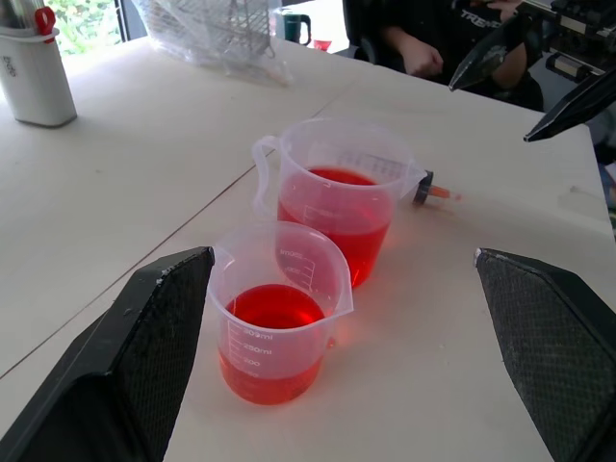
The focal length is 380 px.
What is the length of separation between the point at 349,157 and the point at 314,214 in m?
0.077

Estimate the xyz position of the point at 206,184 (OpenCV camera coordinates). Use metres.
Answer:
(-0.101, -0.048, 0.378)

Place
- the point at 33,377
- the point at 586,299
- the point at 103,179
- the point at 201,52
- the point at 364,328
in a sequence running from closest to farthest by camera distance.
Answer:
the point at 586,299 → the point at 33,377 → the point at 364,328 → the point at 103,179 → the point at 201,52

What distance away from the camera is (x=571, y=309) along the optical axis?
0.065m

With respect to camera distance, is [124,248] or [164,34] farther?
[164,34]

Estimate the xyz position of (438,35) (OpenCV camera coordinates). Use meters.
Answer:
(0.337, -0.514, 0.984)

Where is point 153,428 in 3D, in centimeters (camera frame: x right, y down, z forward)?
(-2.7, 3.4, 6.6)

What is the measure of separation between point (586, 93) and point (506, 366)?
8.51 inches

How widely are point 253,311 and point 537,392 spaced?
0.588ft

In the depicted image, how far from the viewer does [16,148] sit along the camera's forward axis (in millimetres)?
385

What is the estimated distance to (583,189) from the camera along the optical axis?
0.470 m

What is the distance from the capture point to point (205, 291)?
0.096 meters

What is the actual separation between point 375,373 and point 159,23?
58.7 centimetres

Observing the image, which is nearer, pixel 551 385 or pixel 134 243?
pixel 551 385

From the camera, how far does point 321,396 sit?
9.14 inches

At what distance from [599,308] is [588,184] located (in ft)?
1.711

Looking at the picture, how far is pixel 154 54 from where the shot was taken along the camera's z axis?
0.620 meters

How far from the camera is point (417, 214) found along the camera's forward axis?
1.237 feet

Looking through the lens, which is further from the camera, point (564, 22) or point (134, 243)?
point (134, 243)

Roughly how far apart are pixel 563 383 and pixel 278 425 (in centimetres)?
18.0

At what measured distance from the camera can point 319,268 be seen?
0.753 ft

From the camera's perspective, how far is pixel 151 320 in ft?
0.214

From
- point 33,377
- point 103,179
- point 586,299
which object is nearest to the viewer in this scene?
point 586,299
